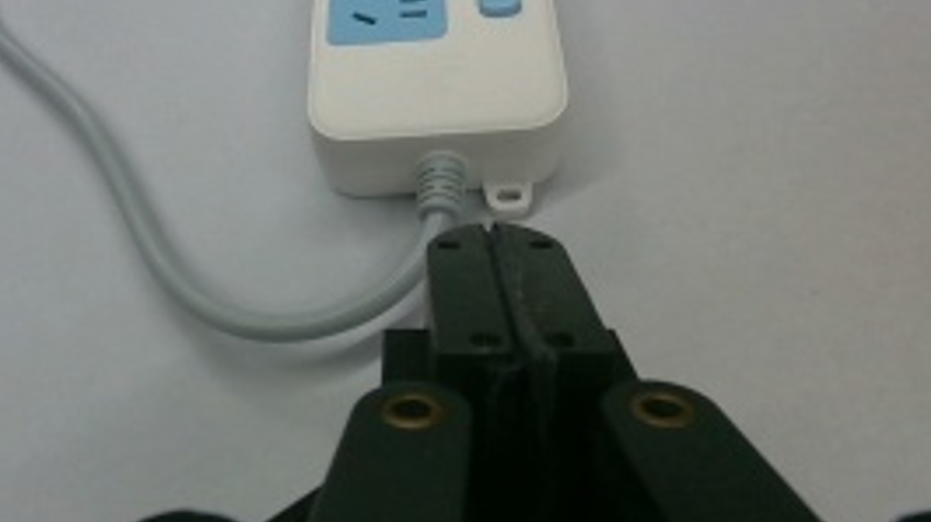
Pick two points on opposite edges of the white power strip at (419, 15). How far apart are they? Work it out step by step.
True span ≈ 6.9 cm
Opposite edges: (316, 15), (554, 15)
Span in pixels = 554 - 316 = 238 px
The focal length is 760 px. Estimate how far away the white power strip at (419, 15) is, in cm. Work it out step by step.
Depth = focal length * true span / span in pixels = 760 * 6.9 / 238 = 22.0 cm
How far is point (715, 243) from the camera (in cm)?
20.7
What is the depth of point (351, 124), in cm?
20.0
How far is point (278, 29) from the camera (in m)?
0.262
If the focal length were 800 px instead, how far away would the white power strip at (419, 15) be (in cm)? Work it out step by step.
Depth = focal length * true span / span in pixels = 800 * 6.9 / 238 = 23.2 cm
